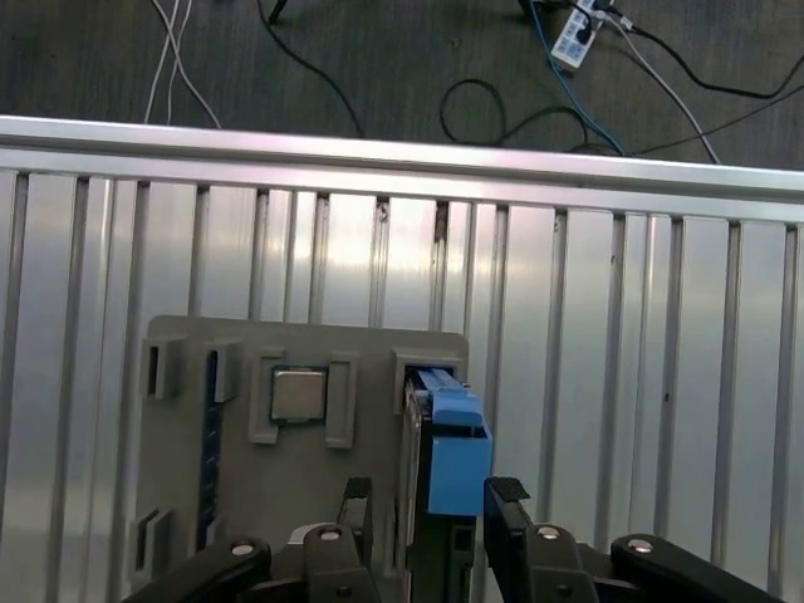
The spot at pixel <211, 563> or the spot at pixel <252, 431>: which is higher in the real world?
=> spot at pixel <211, 563>
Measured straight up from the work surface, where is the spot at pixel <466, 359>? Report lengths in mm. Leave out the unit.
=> 0
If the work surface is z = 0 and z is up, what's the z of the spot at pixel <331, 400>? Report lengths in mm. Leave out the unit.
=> 17
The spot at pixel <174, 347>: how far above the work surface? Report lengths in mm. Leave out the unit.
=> 22
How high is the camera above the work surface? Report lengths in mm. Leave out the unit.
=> 331
